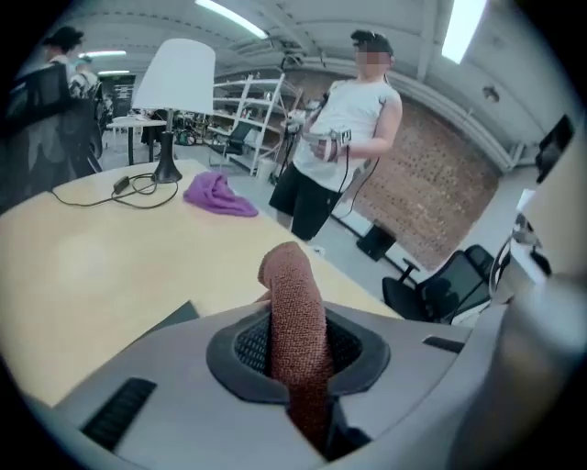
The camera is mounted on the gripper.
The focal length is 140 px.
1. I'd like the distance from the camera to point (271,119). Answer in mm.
About 2481 mm.
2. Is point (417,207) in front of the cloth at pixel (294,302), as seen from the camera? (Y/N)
N.
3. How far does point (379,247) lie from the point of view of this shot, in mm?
About 2000 mm.
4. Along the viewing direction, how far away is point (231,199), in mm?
About 329 mm.
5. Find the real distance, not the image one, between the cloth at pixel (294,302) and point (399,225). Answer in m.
About 2.761 m.
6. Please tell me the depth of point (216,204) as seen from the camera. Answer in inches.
About 11.7 in.
